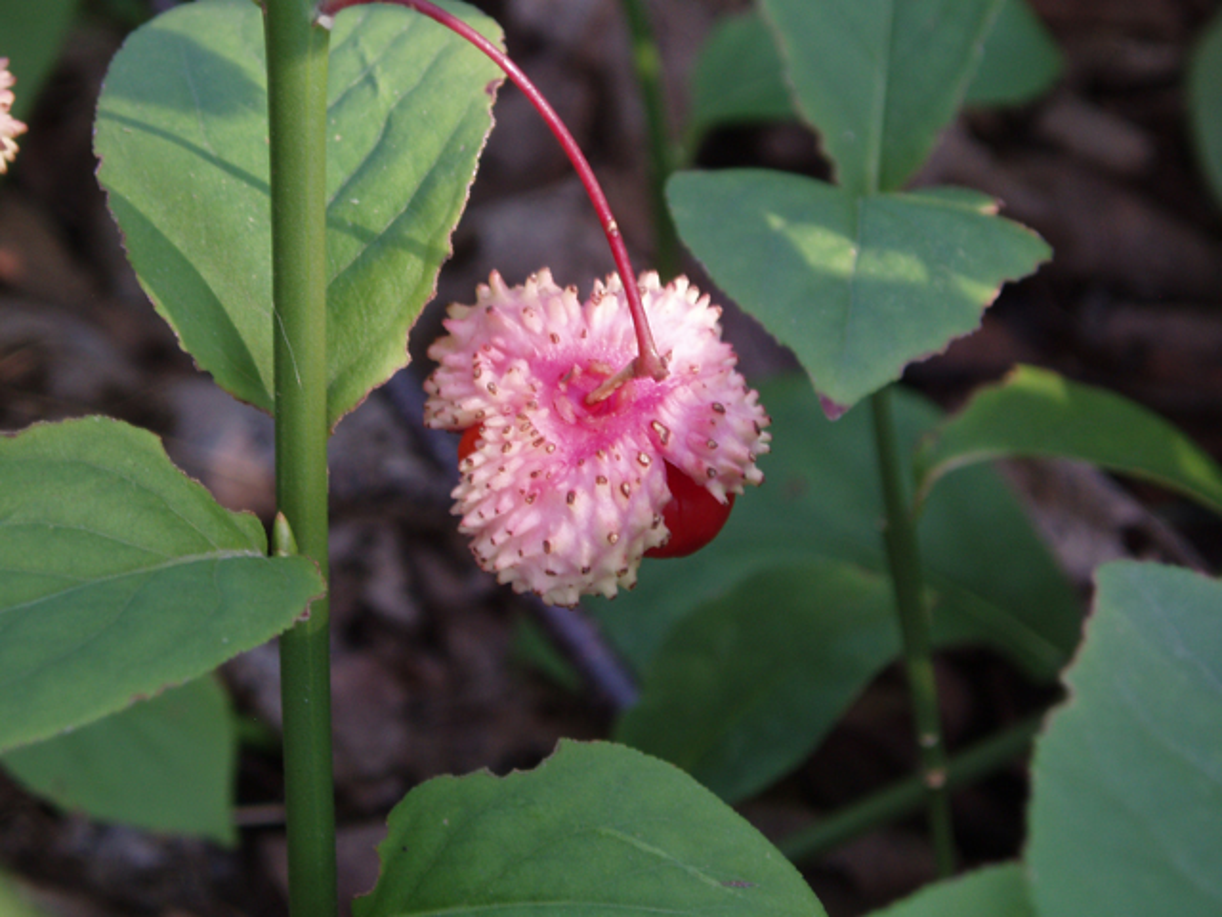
1. How far back from the lens is the sunlit leaf at 850,266 (centimetres)? Roughly is fine. Number only.
9
2. Q: distance between the green stem at 913,627 and the sunlit leaf at 850,266 (centimetres)? Roughly is fine. Number only.
3
3. How far is the green stem at 913,627 from where the picture was taken (centimetres)? Roughly is fine. Number only.
12
